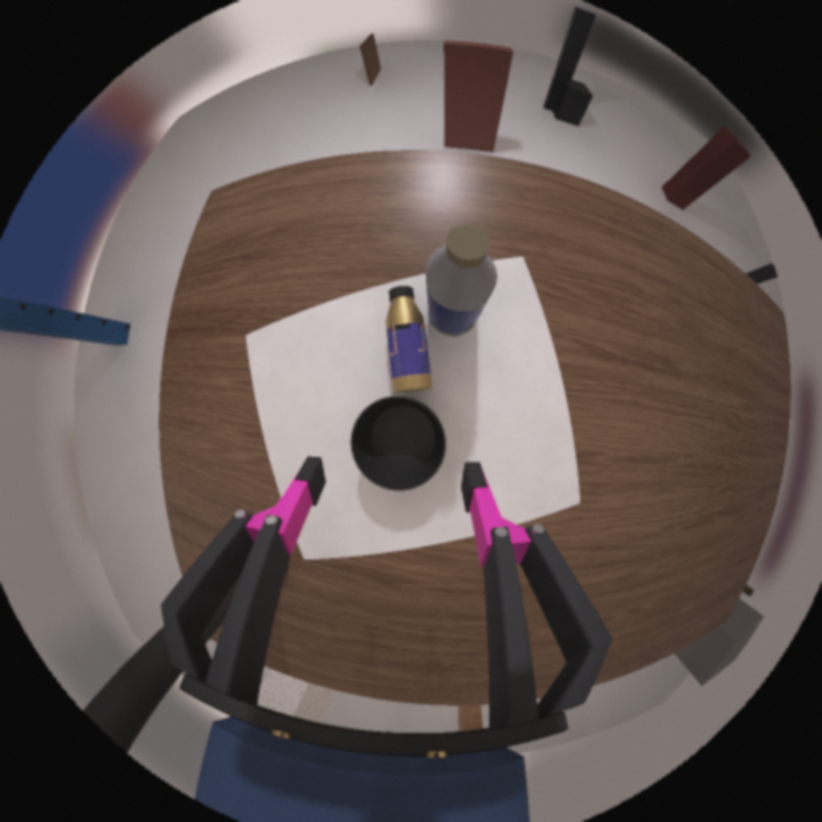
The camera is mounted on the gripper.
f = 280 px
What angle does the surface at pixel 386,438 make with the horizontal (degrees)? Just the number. 0
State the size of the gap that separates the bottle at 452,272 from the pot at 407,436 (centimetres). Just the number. 8.5
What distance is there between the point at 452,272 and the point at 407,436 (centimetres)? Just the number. 20.2
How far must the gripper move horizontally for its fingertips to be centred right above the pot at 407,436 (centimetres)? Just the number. 1.8
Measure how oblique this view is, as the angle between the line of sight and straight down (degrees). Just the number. 5
